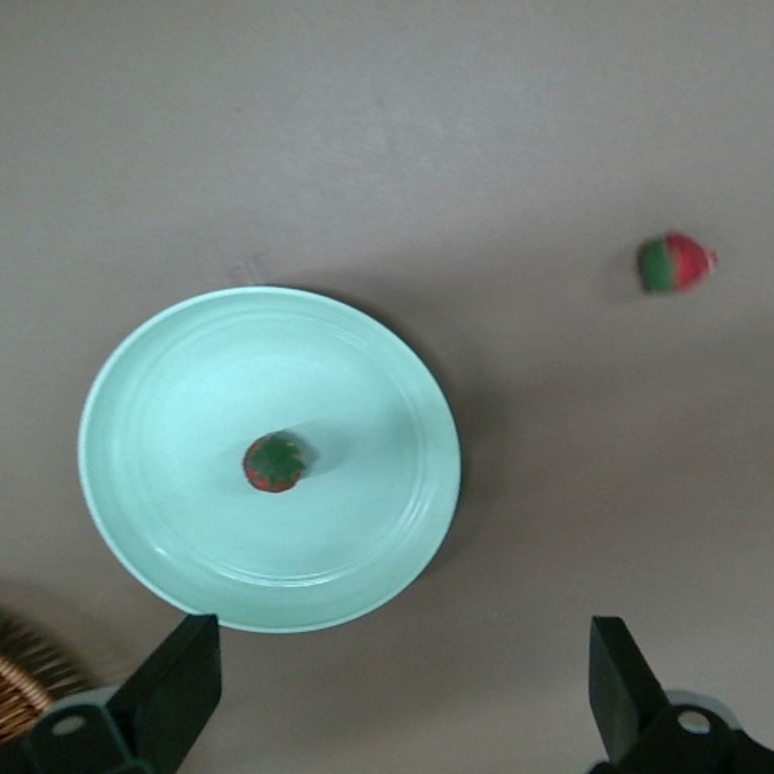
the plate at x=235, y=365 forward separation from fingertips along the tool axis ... 18 centimeters
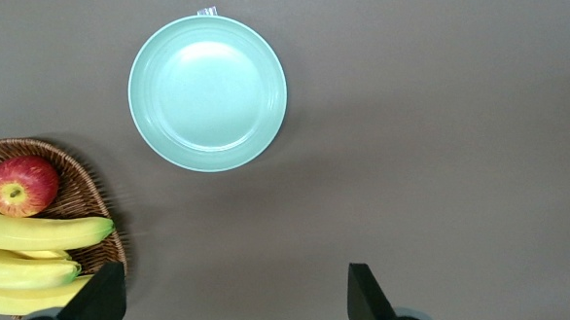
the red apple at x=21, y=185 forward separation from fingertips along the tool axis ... 28 centimeters
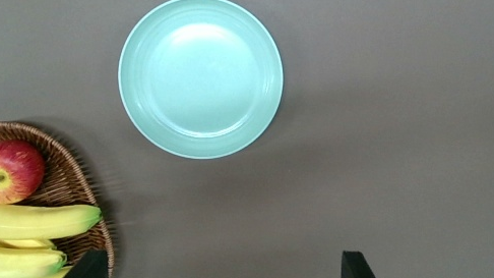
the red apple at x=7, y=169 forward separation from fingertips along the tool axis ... 28 centimeters
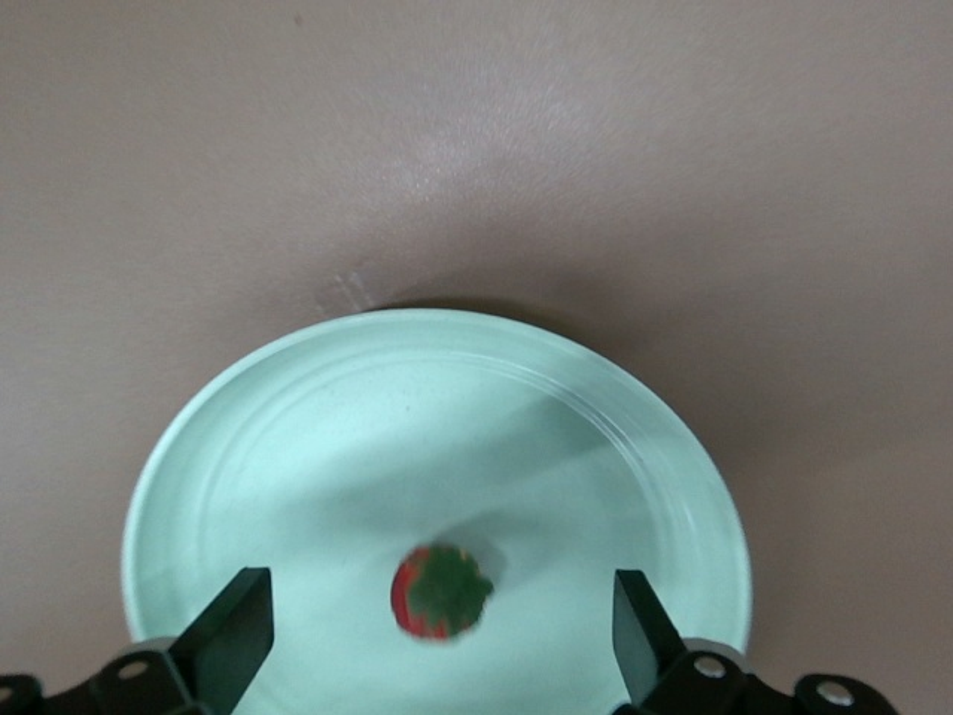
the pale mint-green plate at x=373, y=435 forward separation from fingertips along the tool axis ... 3 centimeters
